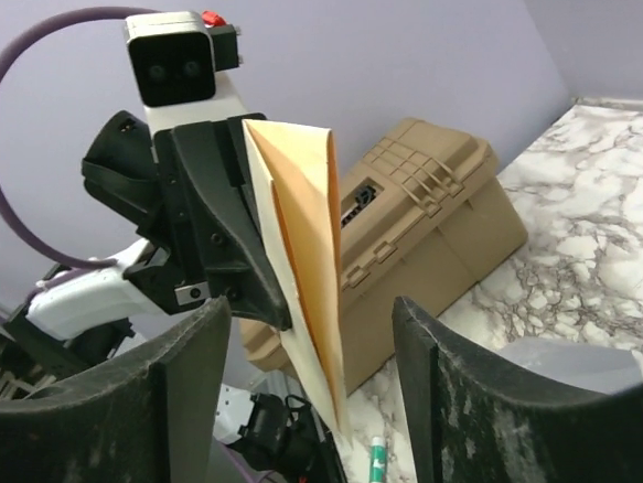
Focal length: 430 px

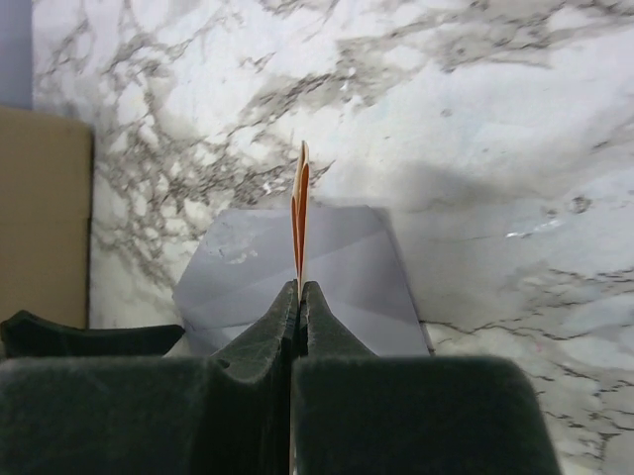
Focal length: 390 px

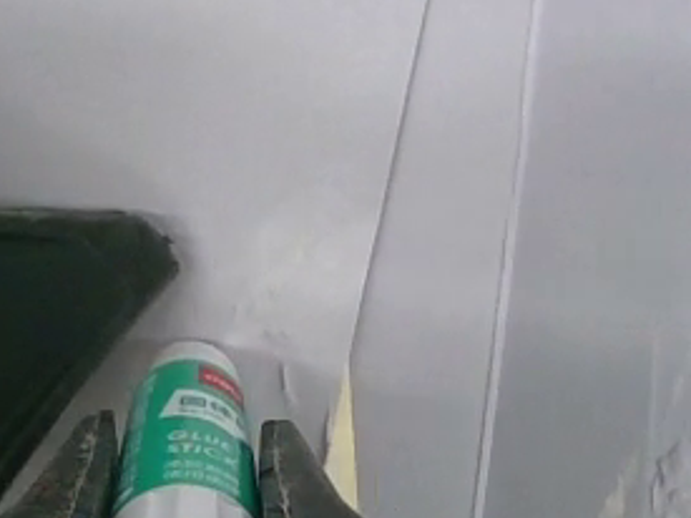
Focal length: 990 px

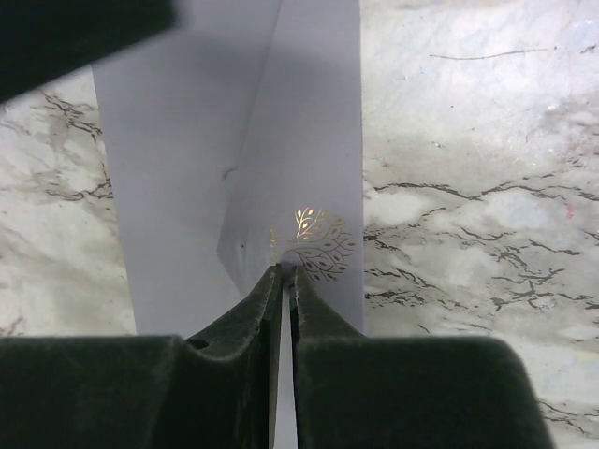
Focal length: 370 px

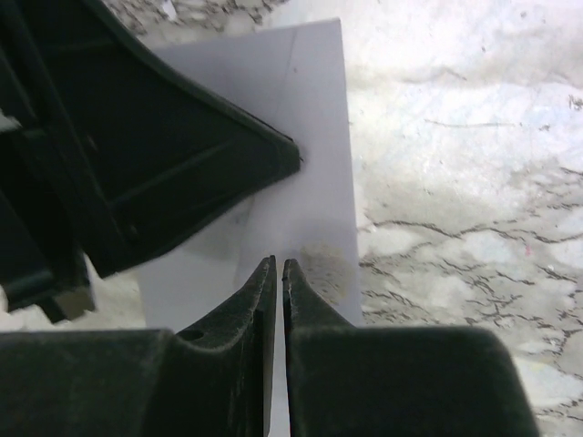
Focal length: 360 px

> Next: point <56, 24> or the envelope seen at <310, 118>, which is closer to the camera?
Point <56, 24>
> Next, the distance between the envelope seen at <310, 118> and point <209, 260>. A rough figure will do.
82 mm
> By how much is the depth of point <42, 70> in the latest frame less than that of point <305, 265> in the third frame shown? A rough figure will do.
96 mm
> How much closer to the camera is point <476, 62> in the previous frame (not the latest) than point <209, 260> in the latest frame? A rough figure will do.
53 mm
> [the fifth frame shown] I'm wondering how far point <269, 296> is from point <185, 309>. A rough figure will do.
96 mm
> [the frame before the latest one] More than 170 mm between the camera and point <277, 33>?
No
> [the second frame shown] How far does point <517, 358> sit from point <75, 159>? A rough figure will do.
444 mm
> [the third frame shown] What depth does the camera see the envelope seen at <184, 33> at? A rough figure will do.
169 mm
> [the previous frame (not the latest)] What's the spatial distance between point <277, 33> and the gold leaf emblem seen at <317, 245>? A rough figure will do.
81 mm
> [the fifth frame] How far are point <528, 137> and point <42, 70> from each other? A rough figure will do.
166 mm
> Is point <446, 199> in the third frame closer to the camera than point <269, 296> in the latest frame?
No
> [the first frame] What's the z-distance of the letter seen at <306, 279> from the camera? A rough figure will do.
146 mm
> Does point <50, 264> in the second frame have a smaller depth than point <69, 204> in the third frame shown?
No
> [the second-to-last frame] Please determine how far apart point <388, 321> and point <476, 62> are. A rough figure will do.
100 mm
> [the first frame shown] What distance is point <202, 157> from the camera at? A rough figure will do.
220 mm
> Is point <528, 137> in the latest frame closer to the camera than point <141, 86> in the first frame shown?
Yes
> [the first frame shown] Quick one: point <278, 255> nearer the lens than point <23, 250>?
Yes
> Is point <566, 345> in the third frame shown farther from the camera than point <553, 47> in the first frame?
No
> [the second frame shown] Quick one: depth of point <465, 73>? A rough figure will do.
189 mm
